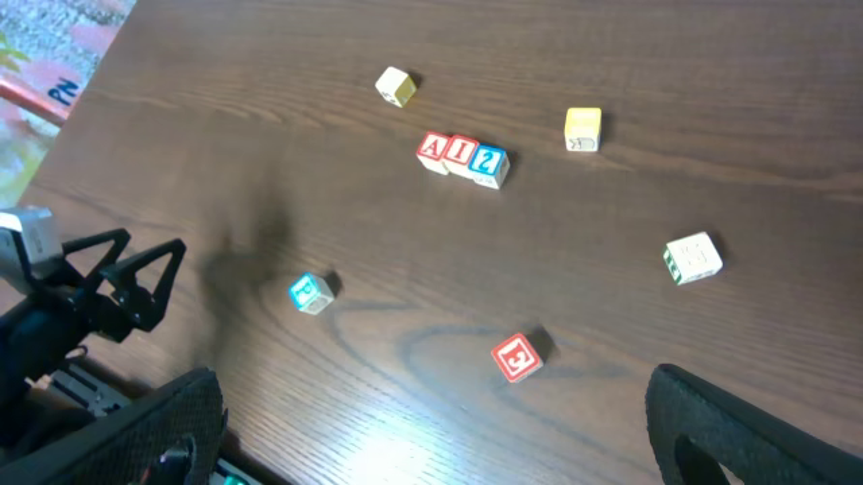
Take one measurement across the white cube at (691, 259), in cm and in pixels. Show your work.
Physical size: about 3.3 cm
Edges: (685, 237), (698, 278)
Size in pixels = sqrt((698 - 685)^2 + (278 - 237)^2) = 43 px
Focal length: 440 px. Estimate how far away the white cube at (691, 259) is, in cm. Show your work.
Depth = focal length * physical size / size in pixels = 440 * 3.3 / 43 = 33.8 cm
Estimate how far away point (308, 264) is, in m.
0.503
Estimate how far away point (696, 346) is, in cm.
34.5
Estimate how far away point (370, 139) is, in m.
0.530
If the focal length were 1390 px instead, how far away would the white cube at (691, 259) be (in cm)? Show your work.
Depth = focal length * physical size / size in pixels = 1390 * 3.3 / 43 = 106.7 cm
